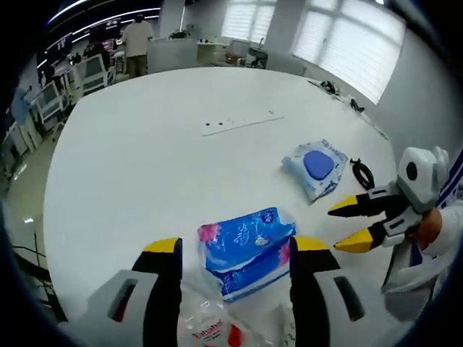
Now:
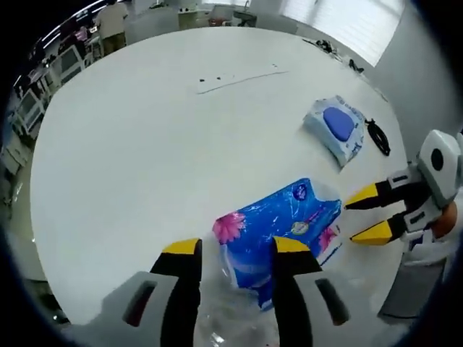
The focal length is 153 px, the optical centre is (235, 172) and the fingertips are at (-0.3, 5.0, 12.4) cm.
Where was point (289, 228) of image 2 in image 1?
[254, 241]
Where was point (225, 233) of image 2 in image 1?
[206, 236]
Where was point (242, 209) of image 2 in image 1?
[220, 222]
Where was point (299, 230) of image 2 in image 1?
[261, 243]
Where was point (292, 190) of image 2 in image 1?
[261, 214]
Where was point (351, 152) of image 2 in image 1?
[325, 189]
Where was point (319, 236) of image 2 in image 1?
[278, 250]
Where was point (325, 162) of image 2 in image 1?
[296, 196]
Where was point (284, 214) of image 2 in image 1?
[251, 230]
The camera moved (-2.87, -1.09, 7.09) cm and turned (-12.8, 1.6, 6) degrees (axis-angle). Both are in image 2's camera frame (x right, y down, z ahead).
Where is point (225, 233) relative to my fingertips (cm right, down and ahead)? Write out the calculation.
Match in image 1: (206, 236)
Lens distortion: too large to triangulate
Estimated depth: about 13.0 cm
Right of the camera: about -0.9 cm
Down from the camera: about 5.6 cm
Offset = (right, down, depth) - fingertips = (-0.9, 5.6, 13.0) - (-0.3, 5.0, 12.4) = (-0.6, 0.6, 0.6) cm
Would closing now pinch that exact spot? maybe
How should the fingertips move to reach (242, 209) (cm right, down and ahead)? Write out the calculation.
Match in image 1: (220, 222)
Lens distortion: too large to triangulate
Estimated depth: about 14.9 cm
Right of the camera = (x - centre x) * depth / focal length = (242 - 235) * 14.9 / 153 = 0.7 cm
Down from the camera = (y - centre y) * depth / focal length = (209 - 172) * 14.9 / 153 = 3.6 cm
Offset = (right, down, depth) - fingertips = (0.7, 3.6, 14.9) - (-0.3, 5.0, 12.4) = (1.0, -1.4, 2.5) cm
Would closing now pinch that exact spot? no
